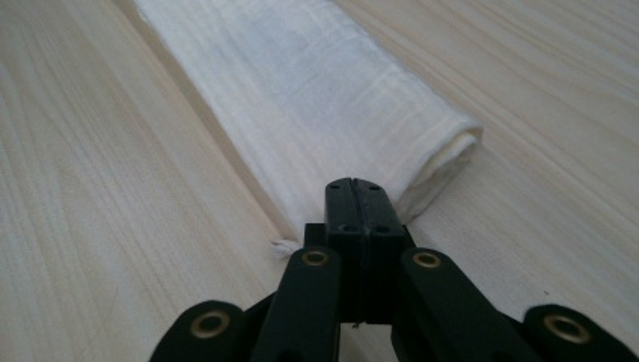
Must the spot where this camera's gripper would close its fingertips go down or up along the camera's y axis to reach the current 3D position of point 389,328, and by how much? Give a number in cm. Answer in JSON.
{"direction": "down", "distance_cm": 3.7}

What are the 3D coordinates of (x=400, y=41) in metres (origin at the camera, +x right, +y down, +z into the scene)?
(0.039, -0.067, 0.156)

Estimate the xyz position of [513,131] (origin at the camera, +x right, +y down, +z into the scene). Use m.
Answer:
(0.079, -0.020, 0.133)

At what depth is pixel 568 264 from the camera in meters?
0.112

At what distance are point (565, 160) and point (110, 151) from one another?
0.187 meters

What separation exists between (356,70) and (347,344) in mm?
97

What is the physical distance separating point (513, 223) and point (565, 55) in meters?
0.089

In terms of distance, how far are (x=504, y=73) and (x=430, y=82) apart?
33mm

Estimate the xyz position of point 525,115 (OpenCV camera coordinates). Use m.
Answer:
(0.086, -0.027, 0.136)

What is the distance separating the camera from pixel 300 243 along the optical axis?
9.9 centimetres

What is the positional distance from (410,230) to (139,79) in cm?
14.1

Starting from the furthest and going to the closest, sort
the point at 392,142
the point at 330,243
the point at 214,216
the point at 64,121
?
1. the point at 64,121
2. the point at 214,216
3. the point at 392,142
4. the point at 330,243

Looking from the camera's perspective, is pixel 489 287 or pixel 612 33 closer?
pixel 489 287

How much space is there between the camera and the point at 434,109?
106mm

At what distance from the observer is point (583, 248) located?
0.373 feet

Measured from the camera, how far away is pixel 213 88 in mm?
144

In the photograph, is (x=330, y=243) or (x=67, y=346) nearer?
(x=330, y=243)

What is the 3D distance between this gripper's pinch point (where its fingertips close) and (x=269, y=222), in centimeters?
2.9

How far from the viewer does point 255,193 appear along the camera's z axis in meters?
0.121

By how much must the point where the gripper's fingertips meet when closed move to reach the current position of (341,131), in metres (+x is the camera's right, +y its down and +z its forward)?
(-0.001, -0.023, 0.001)

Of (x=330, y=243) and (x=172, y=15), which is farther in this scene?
(x=172, y=15)

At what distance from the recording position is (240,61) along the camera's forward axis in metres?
0.146

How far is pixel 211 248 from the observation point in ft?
0.396

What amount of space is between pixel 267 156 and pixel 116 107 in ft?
0.284

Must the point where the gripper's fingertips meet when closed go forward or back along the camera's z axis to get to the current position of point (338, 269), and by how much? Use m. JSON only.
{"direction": "back", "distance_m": 0.046}

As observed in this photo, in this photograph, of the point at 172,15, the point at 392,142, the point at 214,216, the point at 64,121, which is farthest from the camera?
the point at 172,15

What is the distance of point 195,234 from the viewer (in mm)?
123
